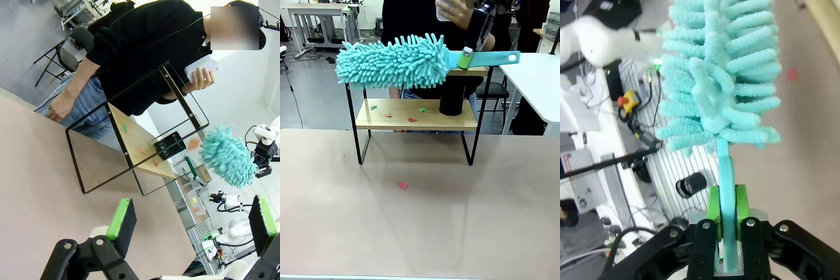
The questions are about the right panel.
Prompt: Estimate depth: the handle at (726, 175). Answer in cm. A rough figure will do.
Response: approx. 12 cm

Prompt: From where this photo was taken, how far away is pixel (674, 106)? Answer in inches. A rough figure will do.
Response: approx. 5 in

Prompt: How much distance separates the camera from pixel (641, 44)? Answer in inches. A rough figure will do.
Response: approx. 27 in

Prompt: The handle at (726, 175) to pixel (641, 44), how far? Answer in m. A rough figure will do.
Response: approx. 0.71 m

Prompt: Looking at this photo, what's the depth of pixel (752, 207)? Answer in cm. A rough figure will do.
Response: approx. 58 cm

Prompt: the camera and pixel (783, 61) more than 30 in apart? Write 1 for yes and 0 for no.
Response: 0

